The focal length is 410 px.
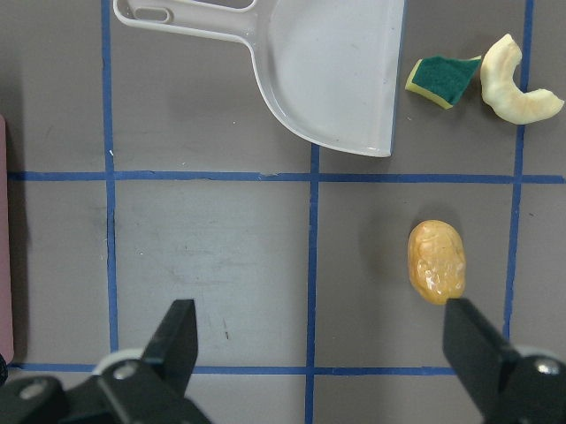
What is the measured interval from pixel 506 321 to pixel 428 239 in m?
0.156

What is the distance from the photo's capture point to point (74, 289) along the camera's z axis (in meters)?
0.487

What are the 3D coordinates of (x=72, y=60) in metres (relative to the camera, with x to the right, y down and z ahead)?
(-0.254, -0.179, 0.482)

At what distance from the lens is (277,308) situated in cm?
48.8

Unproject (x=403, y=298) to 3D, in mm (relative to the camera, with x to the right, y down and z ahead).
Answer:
(140, 104, 490)

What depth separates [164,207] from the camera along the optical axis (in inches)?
19.14

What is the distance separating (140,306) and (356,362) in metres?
0.267

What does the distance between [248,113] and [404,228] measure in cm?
23.0

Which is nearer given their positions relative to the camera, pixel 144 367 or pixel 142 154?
pixel 144 367

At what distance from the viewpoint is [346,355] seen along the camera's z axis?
0.489 metres

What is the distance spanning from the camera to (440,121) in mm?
489

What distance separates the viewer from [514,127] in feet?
1.607

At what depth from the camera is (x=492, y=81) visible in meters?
0.448

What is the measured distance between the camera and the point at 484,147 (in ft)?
1.606

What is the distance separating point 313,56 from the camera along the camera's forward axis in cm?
46.7

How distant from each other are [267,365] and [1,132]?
16.34 inches

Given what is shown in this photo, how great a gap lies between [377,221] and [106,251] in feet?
1.064

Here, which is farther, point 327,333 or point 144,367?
point 327,333

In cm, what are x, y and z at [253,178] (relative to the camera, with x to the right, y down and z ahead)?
(-4.0, -3.9, 48.6)

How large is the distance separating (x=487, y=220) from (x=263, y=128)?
290 mm
